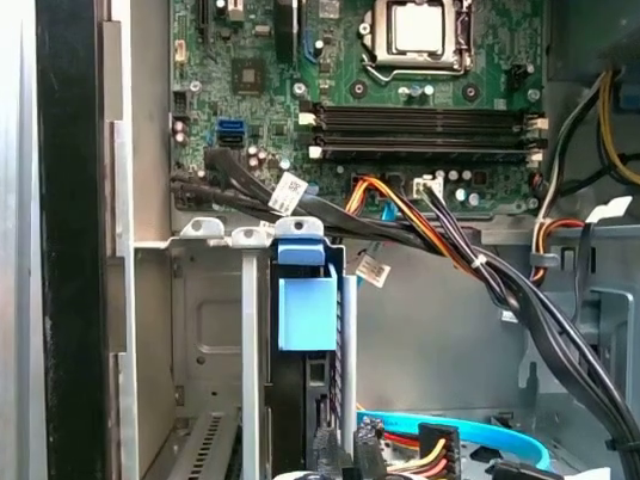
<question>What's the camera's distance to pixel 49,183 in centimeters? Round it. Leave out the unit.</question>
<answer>15</answer>
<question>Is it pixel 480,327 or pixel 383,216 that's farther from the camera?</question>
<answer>pixel 480,327</answer>
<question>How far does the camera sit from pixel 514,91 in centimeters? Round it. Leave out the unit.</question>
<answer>32</answer>
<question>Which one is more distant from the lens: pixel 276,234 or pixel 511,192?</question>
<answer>pixel 511,192</answer>
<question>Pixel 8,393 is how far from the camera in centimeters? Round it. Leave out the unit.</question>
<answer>32</answer>
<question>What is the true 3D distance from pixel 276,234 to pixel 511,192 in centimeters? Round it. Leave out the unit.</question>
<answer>21</answer>
